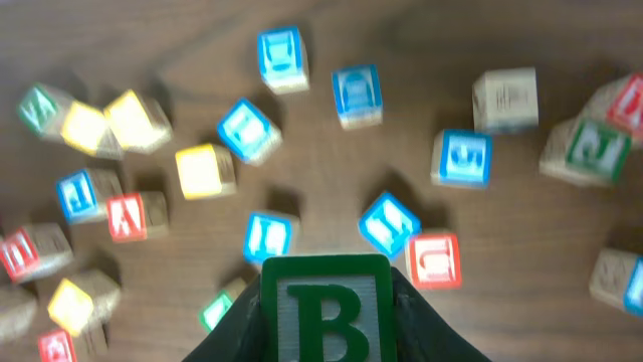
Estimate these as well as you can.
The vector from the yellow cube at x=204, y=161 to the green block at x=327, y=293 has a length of 181 millimeters.
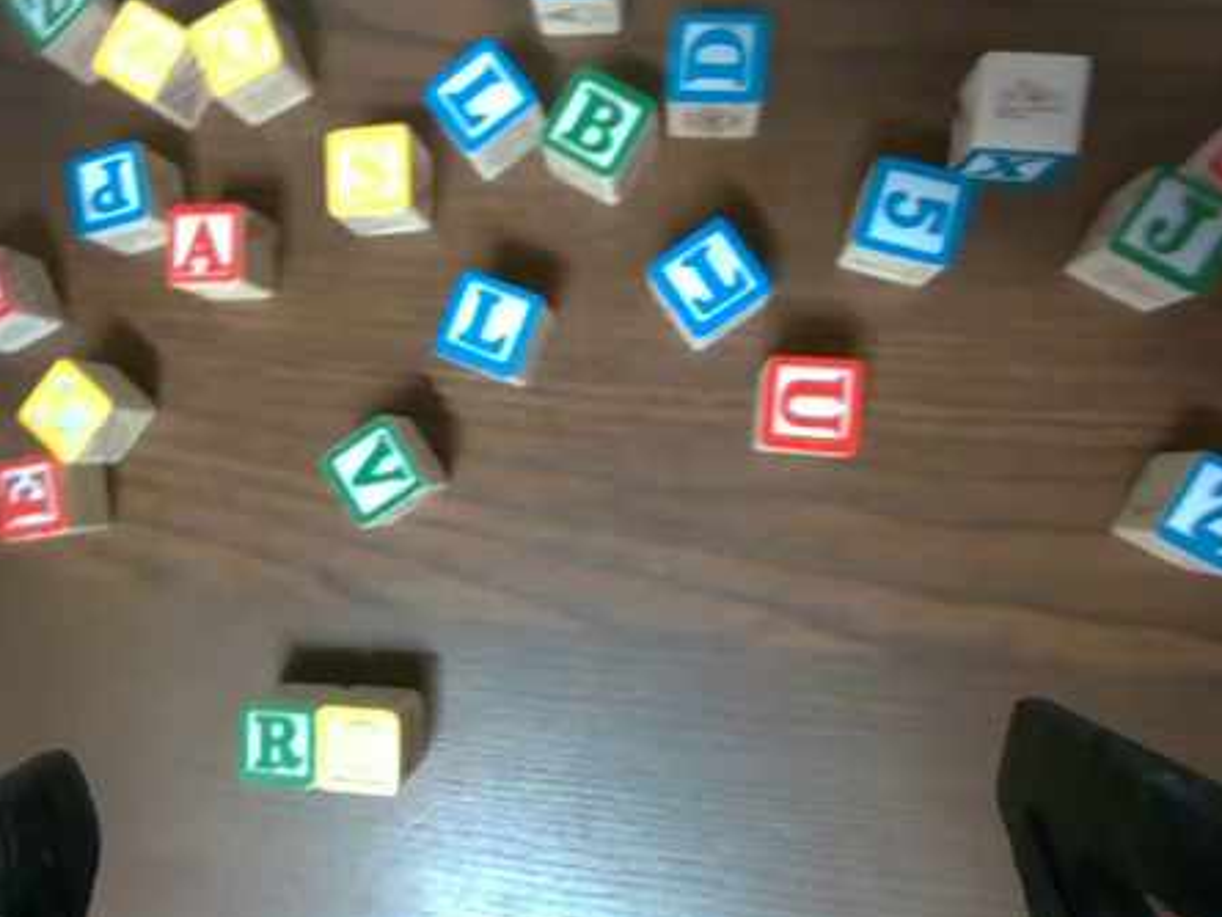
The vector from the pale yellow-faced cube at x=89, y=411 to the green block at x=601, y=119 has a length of 214 millimeters.
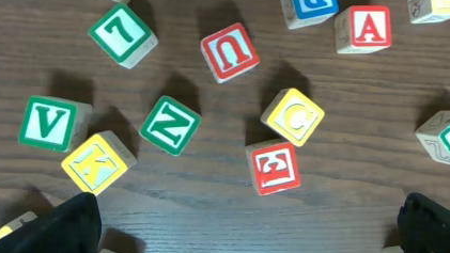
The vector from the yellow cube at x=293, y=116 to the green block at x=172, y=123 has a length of 79 millimeters.
